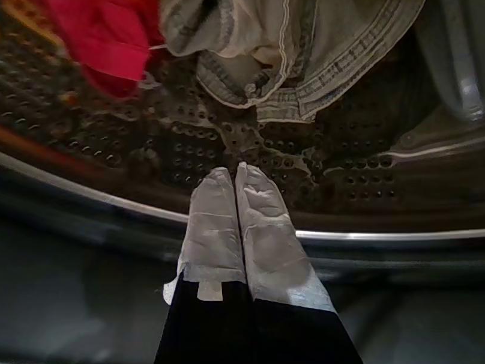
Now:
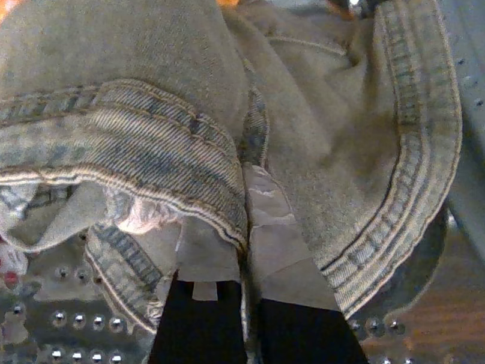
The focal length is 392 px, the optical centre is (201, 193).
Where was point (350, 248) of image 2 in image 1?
[350, 47]
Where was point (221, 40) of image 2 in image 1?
out of view
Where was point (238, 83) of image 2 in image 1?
out of view
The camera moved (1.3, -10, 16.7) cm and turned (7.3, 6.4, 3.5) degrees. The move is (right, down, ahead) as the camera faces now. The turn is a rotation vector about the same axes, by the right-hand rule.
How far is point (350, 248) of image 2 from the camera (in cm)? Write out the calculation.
Same point in image 1: (350, 47)
Lens distortion: small
Corrected for the turn = (350, 47) rotated by (-7.3, -6.4, -3.5) degrees = (290, 99)
Disparity in y = 99 − 248 = -149 px
Pixels from centre = 99 − 193 = -94 px
Depth = (focal length × move down − pixels from centre × move ahead) / disparity = (392 × (-10) − (-94) × 16.7) / (-149) = (-3920 − (-1569.8)) / (-149) = -2350.2 / (-149) = 15.8 cm
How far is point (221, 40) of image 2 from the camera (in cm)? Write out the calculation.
Same point in image 1: out of view, so can't triangulate
Depth by eye ≈ 16.1 cm
